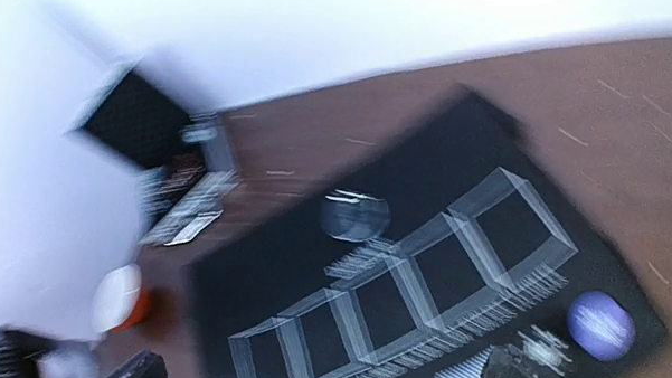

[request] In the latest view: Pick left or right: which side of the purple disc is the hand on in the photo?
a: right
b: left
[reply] b: left
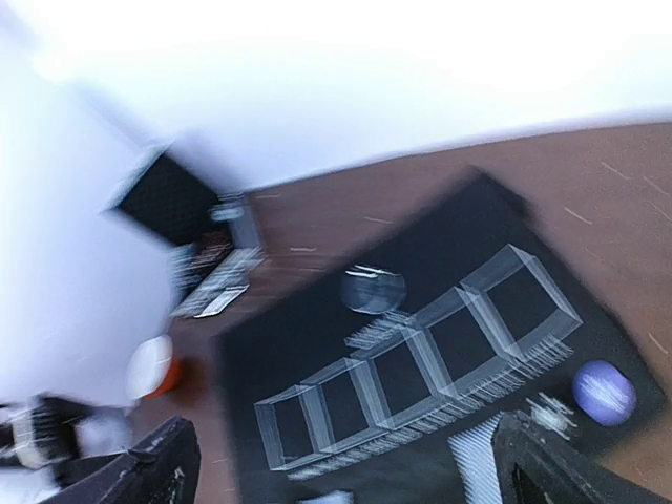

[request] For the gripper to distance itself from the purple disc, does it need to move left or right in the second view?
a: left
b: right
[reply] a: left
